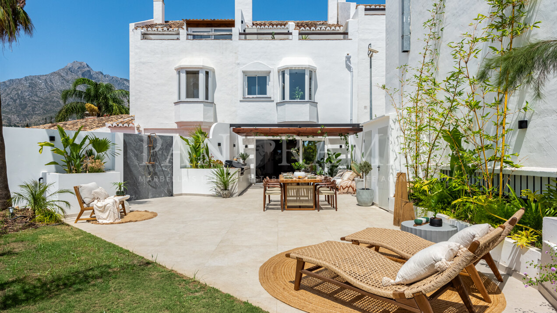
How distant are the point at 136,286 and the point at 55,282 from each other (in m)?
0.95

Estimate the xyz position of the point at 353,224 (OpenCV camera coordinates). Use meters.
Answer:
(1.62, 1.48, 6.79)

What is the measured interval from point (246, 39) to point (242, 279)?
14.1 m

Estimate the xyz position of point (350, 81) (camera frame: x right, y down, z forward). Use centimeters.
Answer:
(352, -365, 1527)

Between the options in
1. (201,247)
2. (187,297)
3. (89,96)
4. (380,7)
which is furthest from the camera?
(89,96)

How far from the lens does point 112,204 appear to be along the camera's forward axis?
6988 mm

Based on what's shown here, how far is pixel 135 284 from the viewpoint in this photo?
350cm

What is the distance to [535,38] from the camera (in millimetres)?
4523

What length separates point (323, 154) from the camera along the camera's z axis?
1603 centimetres

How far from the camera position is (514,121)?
4891mm

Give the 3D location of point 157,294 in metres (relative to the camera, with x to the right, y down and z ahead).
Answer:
(-1.26, 1.43, 3.24)

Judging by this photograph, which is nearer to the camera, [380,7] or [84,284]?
[84,284]

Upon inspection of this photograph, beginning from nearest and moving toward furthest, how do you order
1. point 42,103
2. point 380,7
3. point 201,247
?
point 201,247
point 380,7
point 42,103

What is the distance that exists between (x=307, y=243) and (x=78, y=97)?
90.9 feet

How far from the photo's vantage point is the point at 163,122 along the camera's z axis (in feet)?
50.6

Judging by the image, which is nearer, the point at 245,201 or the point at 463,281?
the point at 463,281

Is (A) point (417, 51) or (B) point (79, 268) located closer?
(B) point (79, 268)

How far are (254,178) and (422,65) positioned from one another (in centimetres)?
1045

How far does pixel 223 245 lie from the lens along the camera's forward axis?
17.1ft

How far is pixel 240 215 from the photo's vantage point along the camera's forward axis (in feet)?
25.7

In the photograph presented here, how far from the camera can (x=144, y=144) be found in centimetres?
1040

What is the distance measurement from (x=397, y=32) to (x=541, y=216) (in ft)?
21.2

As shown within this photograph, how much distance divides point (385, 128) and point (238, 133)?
771 centimetres
